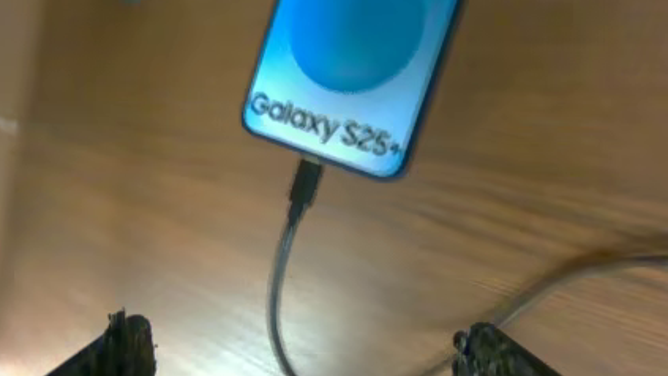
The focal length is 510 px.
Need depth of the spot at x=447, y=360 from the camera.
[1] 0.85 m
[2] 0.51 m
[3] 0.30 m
[3]
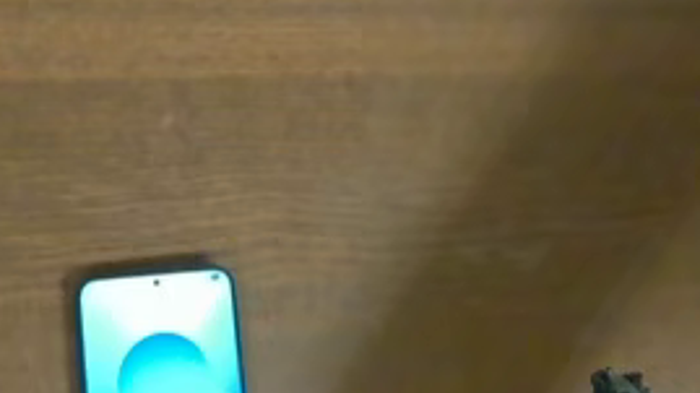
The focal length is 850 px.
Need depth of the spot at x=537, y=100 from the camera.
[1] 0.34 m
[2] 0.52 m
[2]
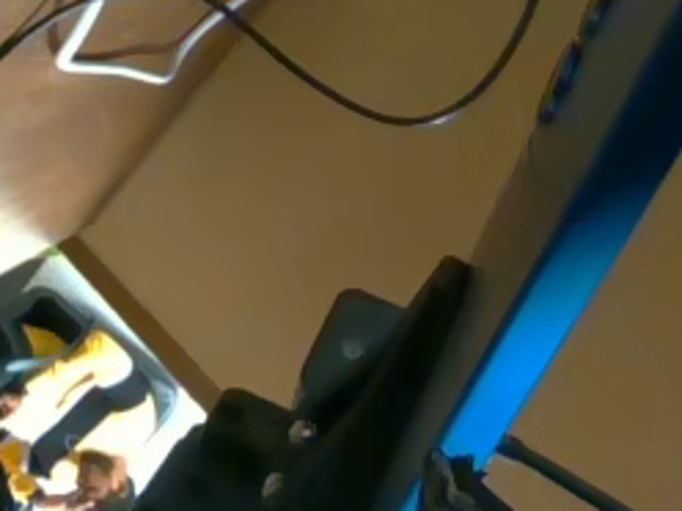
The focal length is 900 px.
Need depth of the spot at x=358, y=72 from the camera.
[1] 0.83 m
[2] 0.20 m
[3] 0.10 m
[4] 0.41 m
[1]
